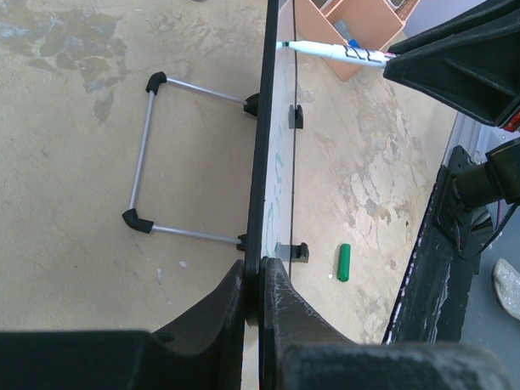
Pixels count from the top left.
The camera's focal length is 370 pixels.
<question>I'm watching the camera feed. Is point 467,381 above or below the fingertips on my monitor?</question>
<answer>Point 467,381 appears below the fingertips in the photo.</answer>
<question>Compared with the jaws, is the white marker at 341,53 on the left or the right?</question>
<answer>Right!</answer>
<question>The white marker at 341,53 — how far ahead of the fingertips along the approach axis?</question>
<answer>154 mm from the fingertips.</answer>
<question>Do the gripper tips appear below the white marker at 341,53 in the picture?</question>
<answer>Yes.</answer>
